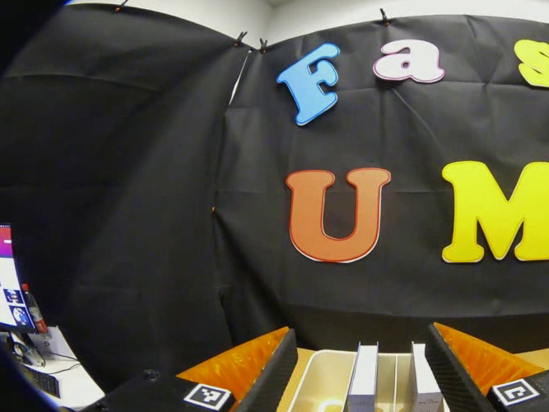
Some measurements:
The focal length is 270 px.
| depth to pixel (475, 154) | 49.4 centimetres |
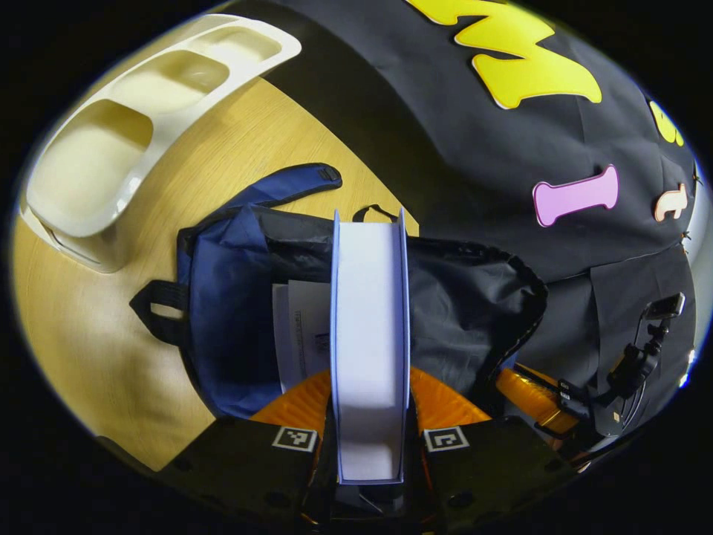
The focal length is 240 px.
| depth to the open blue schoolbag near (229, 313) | 19.3 centimetres |
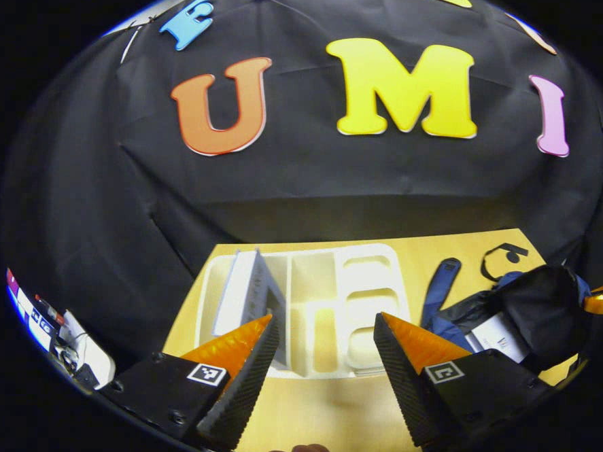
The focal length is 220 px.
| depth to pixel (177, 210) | 68.8 centimetres |
